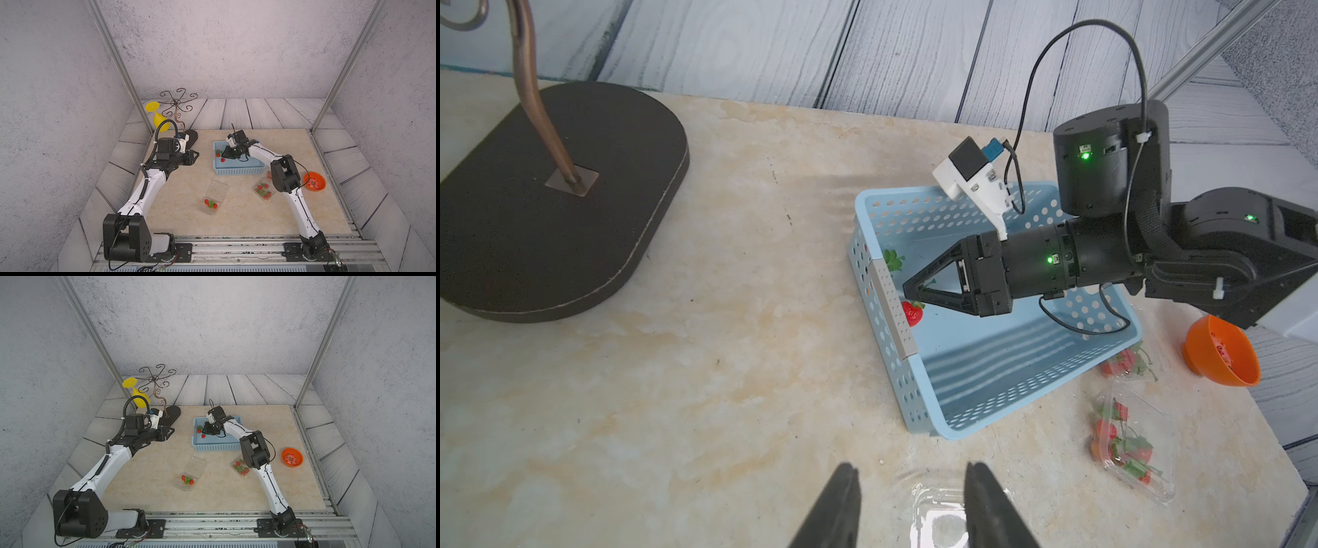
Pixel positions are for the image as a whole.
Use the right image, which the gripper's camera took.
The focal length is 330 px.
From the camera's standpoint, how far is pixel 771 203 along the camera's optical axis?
0.350 meters

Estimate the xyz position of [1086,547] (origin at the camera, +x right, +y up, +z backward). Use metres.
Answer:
(0.210, -0.257, -0.316)

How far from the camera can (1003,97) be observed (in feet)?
1.754

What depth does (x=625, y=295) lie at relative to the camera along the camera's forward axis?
26.9cm

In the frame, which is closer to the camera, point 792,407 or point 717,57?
point 792,407

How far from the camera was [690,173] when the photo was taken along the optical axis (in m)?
0.330

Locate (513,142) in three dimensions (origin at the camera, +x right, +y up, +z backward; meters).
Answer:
(-0.274, 0.093, -0.268)

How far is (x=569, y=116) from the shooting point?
0.294m

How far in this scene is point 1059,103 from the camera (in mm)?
590

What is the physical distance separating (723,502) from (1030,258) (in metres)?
0.279

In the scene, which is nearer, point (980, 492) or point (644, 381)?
point (980, 492)

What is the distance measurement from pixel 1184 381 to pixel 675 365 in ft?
2.169

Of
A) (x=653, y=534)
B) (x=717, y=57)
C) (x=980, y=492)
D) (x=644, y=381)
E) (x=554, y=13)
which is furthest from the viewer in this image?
(x=717, y=57)

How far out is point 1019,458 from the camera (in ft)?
1.078

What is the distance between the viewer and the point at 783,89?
0.407 m

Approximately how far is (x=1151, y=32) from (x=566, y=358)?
2.790ft

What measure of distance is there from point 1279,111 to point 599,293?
3.072 feet
